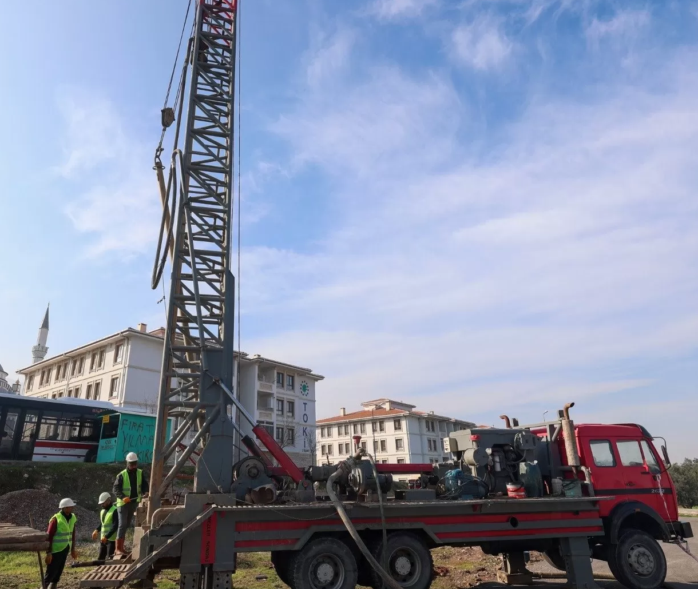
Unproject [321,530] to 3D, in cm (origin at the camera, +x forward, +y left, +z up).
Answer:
(796, 43, -363)

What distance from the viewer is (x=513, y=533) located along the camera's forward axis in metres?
9.20

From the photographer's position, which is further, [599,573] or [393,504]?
[599,573]

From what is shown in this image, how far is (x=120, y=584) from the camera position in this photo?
6.73 m

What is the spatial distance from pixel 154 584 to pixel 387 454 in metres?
56.0

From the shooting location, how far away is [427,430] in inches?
2512

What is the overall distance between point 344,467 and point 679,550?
14.4 meters

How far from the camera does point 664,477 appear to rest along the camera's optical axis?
441 inches

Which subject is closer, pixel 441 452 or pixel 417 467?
pixel 417 467

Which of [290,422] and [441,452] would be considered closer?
[290,422]

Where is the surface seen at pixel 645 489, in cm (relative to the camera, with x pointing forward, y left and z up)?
(1086, -586, -391)

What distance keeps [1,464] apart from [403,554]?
1770cm

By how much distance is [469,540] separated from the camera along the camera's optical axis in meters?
8.97

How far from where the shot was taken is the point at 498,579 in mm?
11483

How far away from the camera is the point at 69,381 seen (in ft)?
151

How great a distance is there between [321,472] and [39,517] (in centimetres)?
1258

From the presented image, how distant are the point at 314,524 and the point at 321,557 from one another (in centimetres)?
51

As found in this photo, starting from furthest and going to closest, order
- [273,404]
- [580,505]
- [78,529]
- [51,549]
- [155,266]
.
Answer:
[273,404], [78,529], [155,266], [580,505], [51,549]

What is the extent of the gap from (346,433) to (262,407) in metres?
22.9

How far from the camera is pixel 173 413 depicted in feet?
34.8

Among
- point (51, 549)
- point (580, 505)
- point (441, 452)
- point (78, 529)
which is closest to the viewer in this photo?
point (51, 549)

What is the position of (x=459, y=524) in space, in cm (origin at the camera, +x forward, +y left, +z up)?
(886, -182, -386)

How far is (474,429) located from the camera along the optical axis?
11.0m
